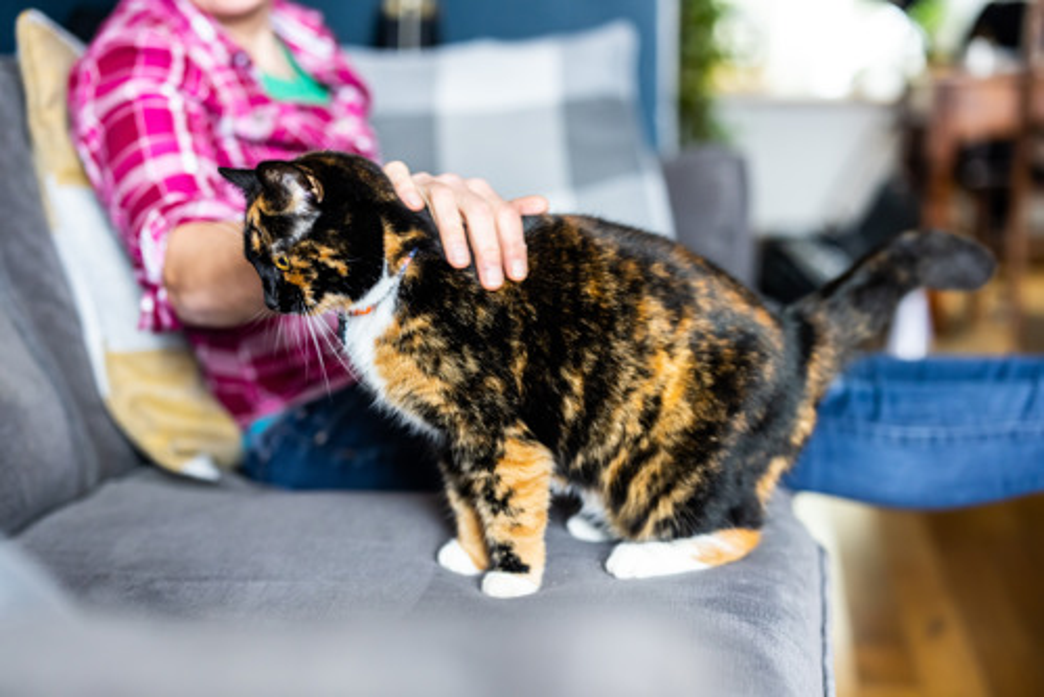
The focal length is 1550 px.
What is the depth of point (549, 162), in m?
1.729
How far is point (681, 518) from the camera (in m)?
1.192
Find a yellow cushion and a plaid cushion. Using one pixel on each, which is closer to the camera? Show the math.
Yellow cushion: pixel (109, 283), depth ≈ 142.9 cm
Plaid cushion: pixel (526, 118), depth ≈ 175.0 cm
Depths: 142.9 < 175.0
Answer: yellow cushion
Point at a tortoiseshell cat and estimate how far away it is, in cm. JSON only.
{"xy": [574, 367], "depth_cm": 116.6}
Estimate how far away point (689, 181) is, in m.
1.780
